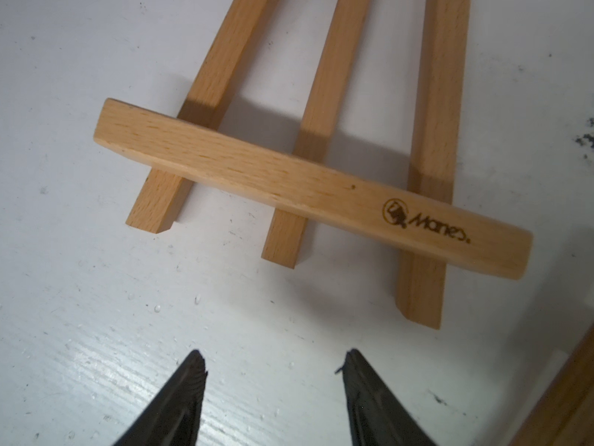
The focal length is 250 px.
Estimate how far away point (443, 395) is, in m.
0.141
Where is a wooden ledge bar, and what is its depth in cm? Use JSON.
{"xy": [394, 216], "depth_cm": 10.4}
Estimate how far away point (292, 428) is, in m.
0.141
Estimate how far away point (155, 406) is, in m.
0.068
